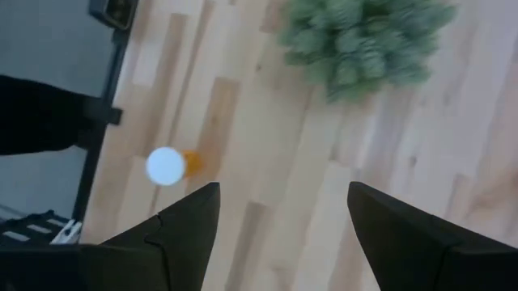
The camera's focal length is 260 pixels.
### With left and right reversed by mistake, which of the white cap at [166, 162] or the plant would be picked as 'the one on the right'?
the white cap

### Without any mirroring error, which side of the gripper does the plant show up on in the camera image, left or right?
right

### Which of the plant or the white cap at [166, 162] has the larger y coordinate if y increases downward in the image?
the white cap

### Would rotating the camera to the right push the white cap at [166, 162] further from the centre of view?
yes

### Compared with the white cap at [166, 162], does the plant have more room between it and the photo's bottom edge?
yes

